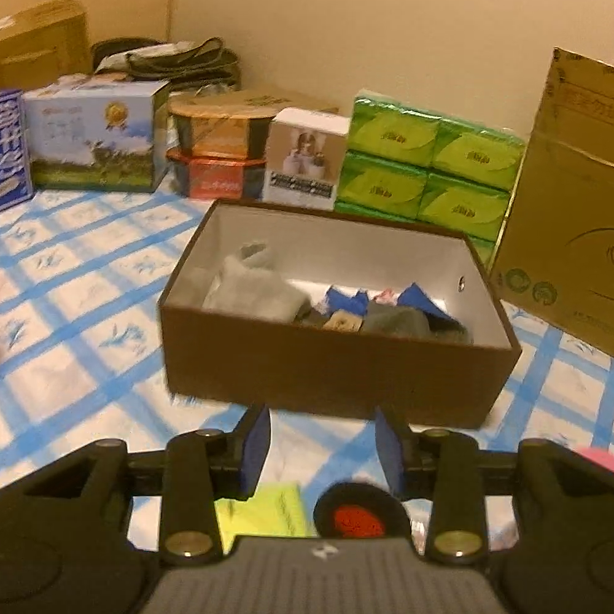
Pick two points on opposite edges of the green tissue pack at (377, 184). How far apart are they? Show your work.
Real span ≈ 12.9 cm
Edges: (341, 174), (421, 196)
Apparent span = √((421 − 341)² + (196 − 174)²) = 83 px
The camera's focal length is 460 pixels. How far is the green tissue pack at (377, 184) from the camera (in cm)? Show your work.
Distance = focal length × real span ÷ apparent span = 460 × 12.9 ÷ 83 = 71.5 cm
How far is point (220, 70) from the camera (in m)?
1.377
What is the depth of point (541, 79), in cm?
96.3
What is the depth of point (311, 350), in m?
0.406
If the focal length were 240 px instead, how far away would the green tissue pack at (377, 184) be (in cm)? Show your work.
Distance = focal length × real span ÷ apparent span = 240 × 12.9 ÷ 83 = 37.3 cm
